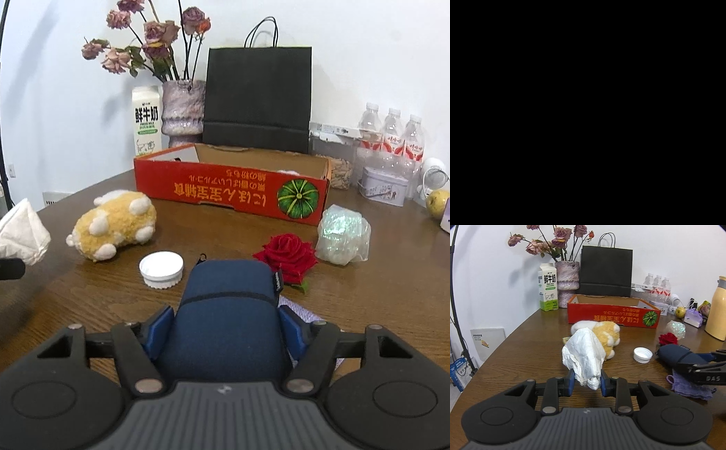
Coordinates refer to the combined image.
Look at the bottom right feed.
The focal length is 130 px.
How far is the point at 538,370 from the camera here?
8.82 inches

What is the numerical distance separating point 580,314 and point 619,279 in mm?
320

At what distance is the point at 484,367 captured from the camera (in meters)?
0.21

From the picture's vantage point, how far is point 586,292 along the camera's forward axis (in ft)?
1.97

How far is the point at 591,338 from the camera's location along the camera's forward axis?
15.3 cm

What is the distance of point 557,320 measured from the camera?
1.548ft

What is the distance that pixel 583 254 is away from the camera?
0.52 metres

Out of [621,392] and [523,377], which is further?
[523,377]

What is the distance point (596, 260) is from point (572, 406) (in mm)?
607

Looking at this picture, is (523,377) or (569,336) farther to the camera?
(569,336)

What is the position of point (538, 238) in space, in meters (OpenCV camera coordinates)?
(-0.285, -0.595, 0.540)

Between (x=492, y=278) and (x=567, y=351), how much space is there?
2.929ft

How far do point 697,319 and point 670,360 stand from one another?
50.9 cm

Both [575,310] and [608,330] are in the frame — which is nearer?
[608,330]

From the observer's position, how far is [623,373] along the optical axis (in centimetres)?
22.2

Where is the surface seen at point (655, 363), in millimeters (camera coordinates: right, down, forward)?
(147, 49, 246)

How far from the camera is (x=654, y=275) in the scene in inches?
25.40
